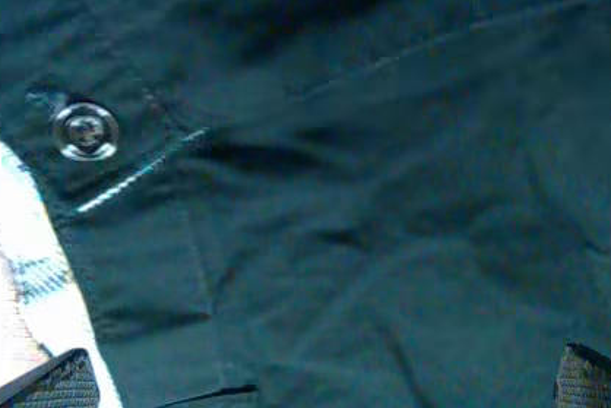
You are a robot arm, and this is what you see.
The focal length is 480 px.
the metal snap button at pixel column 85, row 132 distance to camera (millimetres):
138
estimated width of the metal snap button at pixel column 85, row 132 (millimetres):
18
